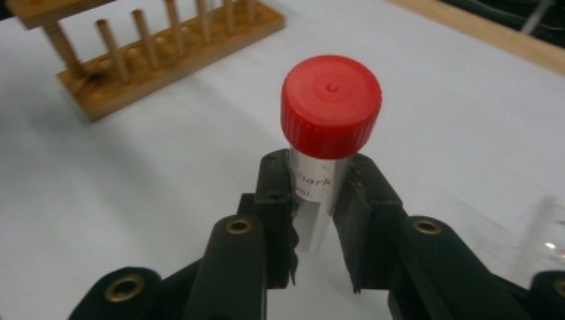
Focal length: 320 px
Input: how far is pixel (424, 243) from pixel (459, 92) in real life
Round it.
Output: 31 cm
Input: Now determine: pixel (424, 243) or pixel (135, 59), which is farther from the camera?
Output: pixel (135, 59)
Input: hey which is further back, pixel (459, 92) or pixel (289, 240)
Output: pixel (459, 92)
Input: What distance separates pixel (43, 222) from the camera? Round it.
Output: 22 cm
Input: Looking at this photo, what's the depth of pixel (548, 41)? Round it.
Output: 144 cm
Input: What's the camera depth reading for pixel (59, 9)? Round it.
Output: 24 cm
